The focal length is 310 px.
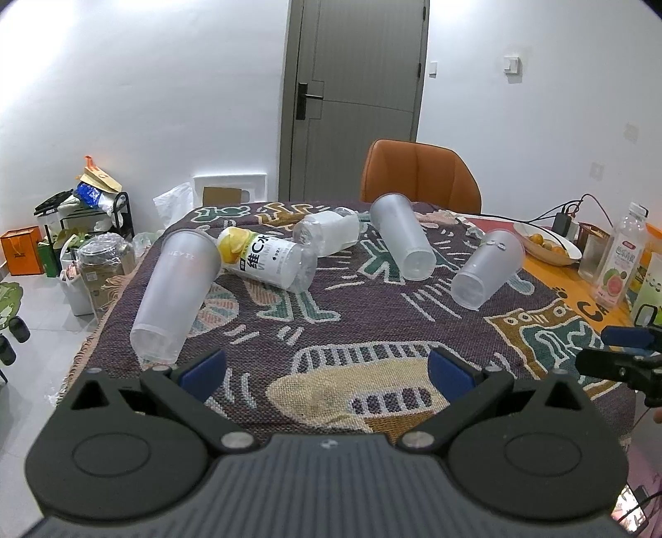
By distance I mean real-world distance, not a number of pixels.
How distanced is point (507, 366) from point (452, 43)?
1.793m

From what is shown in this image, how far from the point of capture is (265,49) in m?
1.384

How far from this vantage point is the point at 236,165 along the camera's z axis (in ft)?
5.605

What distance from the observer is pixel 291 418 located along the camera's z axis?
237 mm

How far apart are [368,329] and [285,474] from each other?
0.305 m

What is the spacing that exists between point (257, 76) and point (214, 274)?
63.59 inches

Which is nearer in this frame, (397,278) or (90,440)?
(90,440)

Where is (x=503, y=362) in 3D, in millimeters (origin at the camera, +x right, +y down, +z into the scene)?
(202, 98, 305)

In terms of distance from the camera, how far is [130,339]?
0.245m

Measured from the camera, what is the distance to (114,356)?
26.2 centimetres

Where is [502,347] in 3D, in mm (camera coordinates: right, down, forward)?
(212, 85, 328)

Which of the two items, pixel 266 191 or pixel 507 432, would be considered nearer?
pixel 507 432

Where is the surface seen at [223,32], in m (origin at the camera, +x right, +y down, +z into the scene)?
(-0.599, -1.399, 1.266)

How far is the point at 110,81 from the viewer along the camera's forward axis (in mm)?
1206

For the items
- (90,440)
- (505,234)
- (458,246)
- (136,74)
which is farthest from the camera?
(136,74)

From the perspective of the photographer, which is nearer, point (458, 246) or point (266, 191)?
point (458, 246)

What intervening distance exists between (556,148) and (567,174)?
0.112 meters

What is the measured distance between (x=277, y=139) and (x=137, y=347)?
5.543ft

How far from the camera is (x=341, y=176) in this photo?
1884mm

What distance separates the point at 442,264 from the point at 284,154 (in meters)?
1.507

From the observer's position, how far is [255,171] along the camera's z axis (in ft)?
5.761

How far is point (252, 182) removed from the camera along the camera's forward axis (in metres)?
1.764

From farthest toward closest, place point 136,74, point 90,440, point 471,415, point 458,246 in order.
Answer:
point 136,74
point 458,246
point 471,415
point 90,440
